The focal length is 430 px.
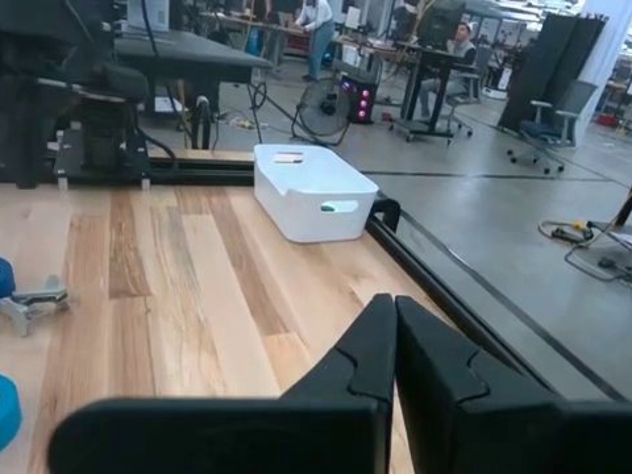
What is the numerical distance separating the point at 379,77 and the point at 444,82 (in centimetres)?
79.5

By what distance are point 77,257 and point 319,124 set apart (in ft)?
13.031

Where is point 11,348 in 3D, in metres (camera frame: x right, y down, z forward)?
(-0.250, 0.092, 0.374)

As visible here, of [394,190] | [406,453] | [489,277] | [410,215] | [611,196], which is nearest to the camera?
[406,453]

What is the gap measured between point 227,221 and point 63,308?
0.819 feet

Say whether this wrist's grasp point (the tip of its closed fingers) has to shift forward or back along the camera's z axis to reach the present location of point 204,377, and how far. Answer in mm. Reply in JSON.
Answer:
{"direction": "forward", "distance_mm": 266}

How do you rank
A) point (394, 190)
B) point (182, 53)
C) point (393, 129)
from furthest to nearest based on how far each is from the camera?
point (393, 129) > point (394, 190) > point (182, 53)

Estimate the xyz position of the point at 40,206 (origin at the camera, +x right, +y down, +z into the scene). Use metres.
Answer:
(-0.356, -0.040, 0.585)

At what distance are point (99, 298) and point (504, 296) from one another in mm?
2190

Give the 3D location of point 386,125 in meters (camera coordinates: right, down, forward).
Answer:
(0.874, -1.367, 5.214)

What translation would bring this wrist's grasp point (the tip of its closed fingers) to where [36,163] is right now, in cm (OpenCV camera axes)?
(-22.6, -7.3, 22.6)

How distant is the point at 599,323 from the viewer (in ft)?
7.041

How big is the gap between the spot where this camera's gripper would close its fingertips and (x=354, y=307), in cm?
39.1

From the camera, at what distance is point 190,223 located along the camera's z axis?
607 mm

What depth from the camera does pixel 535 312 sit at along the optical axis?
7.023 ft

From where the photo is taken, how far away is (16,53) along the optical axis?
12.37 inches

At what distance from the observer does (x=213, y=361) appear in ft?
1.281

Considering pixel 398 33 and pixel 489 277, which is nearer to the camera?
pixel 489 277

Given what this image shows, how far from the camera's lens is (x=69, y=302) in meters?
0.432

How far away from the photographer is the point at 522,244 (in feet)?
9.380

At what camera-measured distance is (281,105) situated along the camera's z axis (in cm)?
441.7

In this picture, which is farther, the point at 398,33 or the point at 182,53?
the point at 398,33

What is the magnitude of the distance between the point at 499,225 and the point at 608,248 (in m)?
0.841

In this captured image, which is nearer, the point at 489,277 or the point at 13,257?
the point at 13,257

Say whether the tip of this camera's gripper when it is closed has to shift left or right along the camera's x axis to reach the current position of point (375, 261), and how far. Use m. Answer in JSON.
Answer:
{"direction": "right", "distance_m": 0.064}

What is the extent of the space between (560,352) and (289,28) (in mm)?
4168

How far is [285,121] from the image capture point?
13.539 ft
